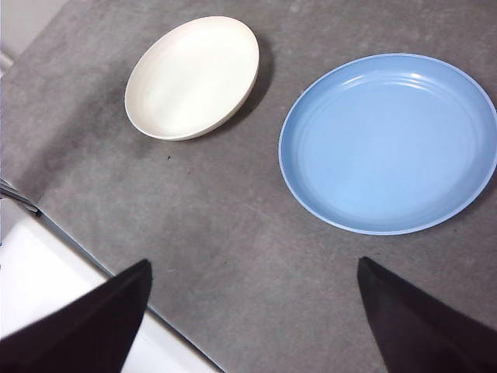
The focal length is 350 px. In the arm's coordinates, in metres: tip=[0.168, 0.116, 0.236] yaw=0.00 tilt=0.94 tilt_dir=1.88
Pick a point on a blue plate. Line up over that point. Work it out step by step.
Blue plate: pixel (388, 141)
Where the gripper would land: (350, 337)
Gap right in the picture ≈ 0.062 m
Gap up in the picture ≈ 0.179 m
Picture right, in the arm's axes = (cos(yaw), sin(yaw)) = (cos(0.00), sin(0.00)) = (1.000, 0.000)
Picture up, in the arm's axes = (-sin(yaw), cos(yaw)) = (0.000, 1.000)
Move = gap right · picture right + gap up · picture up = 0.062 · (1.000, 0.000) + 0.179 · (0.000, 1.000) = (0.062, 0.179) m
Goal = tip + move = (0.168, 0.116) + (0.062, 0.179) = (0.230, 0.295) m
Distance to move = √(0.062² + 0.179²) = 0.189 m
Lined up to begin with (within 0.02 m)? 0.189 ≥ 0.02, so no
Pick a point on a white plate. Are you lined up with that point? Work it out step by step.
White plate: pixel (192, 76)
Where the gripper would land: (350, 337)
Gap right in the picture ≈ -0.173 m
Gap up in the picture ≈ 0.344 m
Picture right, in the arm's axes = (cos(yaw), sin(yaw)) = (cos(0.00), sin(0.00)) = (1.000, 0.000)
Picture up, in the arm's axes = (-sin(yaw), cos(yaw)) = (0.000, 1.000)
Move = gap right · picture right + gap up · picture up = -0.173 · (1.000, 0.000) + 0.344 · (0.000, 1.000) = (-0.173, 0.344) m
Goal = tip + move = (0.168, 0.116) + (-0.173, 0.344) = (-0.005, 0.460) m
Distance to move = √((-0.173)² + 0.344²) = 0.385 m
Lined up (within 0.02 m)? 0.385 ≥ 0.02, so no
